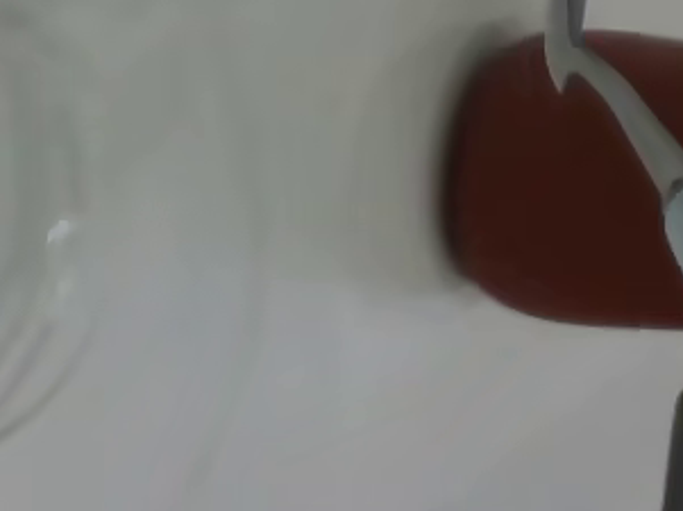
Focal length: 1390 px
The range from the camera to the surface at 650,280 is 40.1 centimetres.
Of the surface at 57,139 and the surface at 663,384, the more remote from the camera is the surface at 663,384.
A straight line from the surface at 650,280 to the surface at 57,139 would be 19.0 centimetres long.
